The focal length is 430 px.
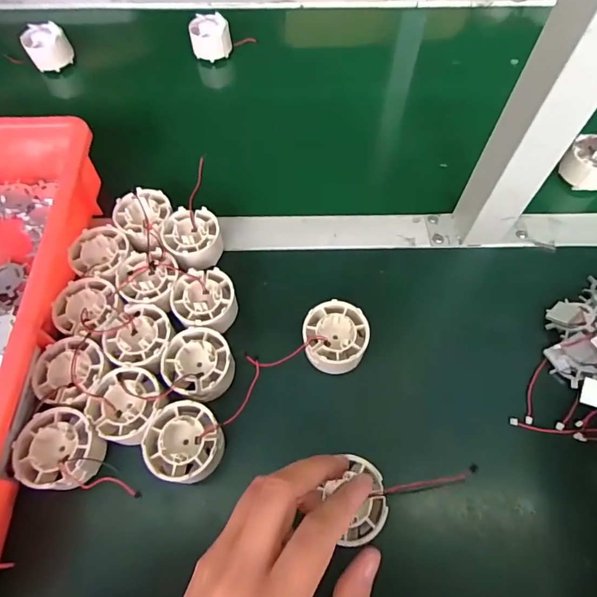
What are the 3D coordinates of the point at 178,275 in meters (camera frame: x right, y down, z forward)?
(-0.103, -0.022, 0.374)

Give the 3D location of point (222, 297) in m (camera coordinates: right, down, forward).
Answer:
(-0.064, -0.002, 0.366)

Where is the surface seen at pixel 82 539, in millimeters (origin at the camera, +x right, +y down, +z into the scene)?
(-156, 172, 332)

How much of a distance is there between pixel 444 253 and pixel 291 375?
0.636 ft

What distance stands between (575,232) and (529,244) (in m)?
0.052

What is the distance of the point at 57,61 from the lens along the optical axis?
1.813 feet

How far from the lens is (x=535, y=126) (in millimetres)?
285

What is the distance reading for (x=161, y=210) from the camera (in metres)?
0.406

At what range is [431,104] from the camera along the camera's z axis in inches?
32.44

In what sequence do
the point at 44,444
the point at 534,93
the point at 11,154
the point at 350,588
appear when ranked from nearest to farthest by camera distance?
the point at 350,588 → the point at 534,93 → the point at 44,444 → the point at 11,154

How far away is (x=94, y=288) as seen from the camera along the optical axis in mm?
375

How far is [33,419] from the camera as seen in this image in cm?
32.4

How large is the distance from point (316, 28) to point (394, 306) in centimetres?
54.6

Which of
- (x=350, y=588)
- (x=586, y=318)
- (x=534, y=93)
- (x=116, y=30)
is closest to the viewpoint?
(x=350, y=588)

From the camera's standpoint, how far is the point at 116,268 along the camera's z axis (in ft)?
1.238

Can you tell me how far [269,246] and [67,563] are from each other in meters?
0.294

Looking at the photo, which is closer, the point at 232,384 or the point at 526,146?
the point at 526,146

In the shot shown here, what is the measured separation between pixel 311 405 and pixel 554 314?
0.739ft

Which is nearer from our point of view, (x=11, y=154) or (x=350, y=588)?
(x=350, y=588)

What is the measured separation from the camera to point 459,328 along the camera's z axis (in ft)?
1.324

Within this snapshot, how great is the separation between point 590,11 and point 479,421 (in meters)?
0.308

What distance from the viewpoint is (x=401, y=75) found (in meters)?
0.758

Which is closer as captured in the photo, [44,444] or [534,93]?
[534,93]
